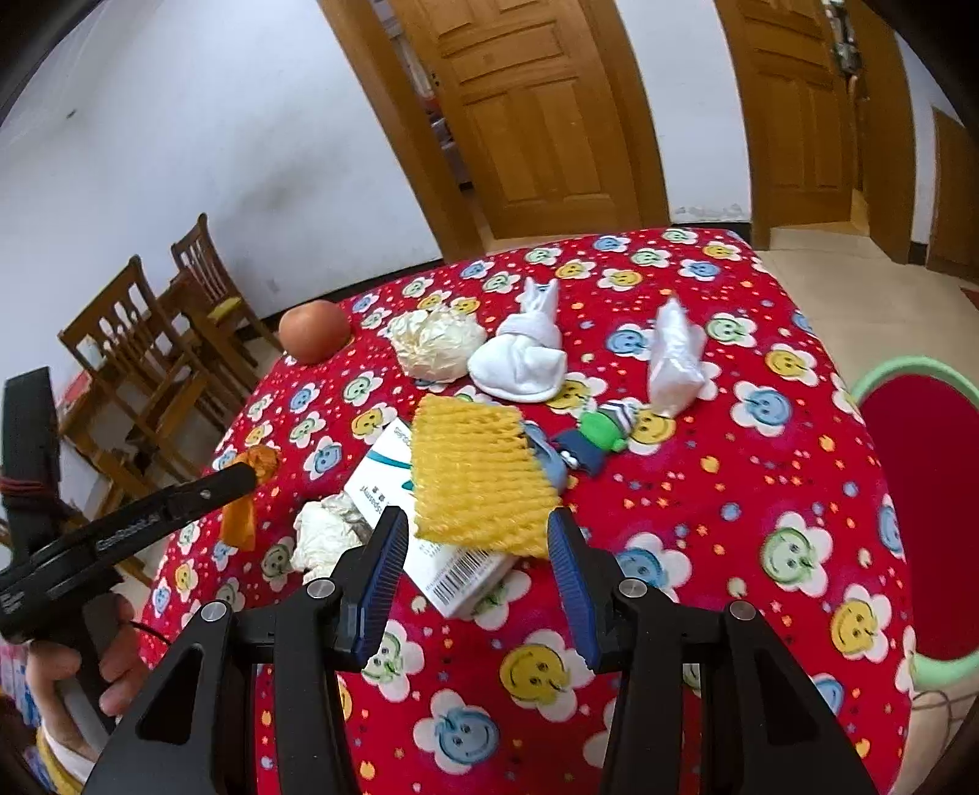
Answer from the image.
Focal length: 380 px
- From the camera's view, to reach the cream wad at (438, 343), which way must the white bag at (673, 361) travel horizontally?
[a] right
[b] left
- b
- In this gripper camera view, is the cream wad at (438, 343) too wide to fit between fingers that open to 40 millimetres?
[a] Yes
[b] No
- a
